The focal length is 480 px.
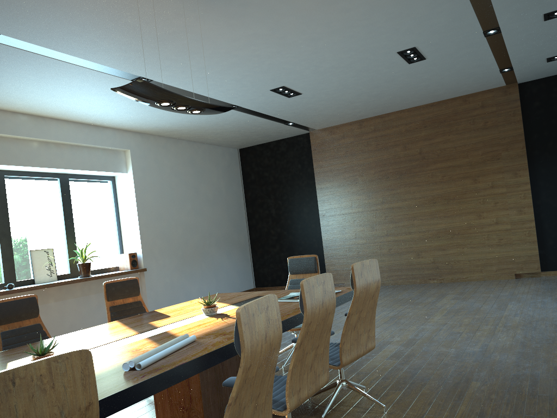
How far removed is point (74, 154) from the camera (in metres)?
8.34

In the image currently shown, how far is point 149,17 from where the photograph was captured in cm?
485

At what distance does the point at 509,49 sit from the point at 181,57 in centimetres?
483

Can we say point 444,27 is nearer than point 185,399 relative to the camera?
No

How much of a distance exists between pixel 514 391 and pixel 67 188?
25.1ft

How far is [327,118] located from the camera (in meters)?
10.2

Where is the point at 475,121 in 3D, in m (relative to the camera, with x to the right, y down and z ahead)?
(3.90, -2.17, 9.52)

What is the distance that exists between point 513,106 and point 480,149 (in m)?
0.98

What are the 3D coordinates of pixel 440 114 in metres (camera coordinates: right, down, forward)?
(3.31, -2.40, 9.85)

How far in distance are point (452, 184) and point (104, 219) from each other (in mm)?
6933

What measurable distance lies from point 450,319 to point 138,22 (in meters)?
5.20

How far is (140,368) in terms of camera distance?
243 centimetres

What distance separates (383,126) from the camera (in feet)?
34.3

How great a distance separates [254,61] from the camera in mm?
6403

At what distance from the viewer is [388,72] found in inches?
298

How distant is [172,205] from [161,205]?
34 cm

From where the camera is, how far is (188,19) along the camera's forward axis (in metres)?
5.00

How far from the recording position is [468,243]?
31.8 feet

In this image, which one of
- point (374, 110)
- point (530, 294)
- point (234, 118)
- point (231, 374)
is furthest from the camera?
point (374, 110)

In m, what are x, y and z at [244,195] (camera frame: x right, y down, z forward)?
(-0.88, -0.93, 12.47)

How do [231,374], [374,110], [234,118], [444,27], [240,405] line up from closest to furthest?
[240,405]
[231,374]
[444,27]
[234,118]
[374,110]

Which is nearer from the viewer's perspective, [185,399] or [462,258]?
[185,399]

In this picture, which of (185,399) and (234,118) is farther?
(234,118)
